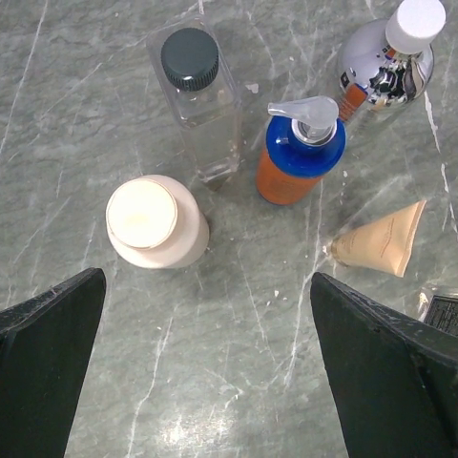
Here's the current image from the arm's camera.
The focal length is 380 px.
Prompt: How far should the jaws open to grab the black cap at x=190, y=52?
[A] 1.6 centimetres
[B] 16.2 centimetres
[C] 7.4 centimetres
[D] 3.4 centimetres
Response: [D] 3.4 centimetres

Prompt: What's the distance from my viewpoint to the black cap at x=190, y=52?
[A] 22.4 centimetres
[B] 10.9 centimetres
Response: [A] 22.4 centimetres

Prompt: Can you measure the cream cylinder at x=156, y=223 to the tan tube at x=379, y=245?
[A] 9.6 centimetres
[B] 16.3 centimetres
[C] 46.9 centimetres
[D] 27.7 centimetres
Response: [B] 16.3 centimetres

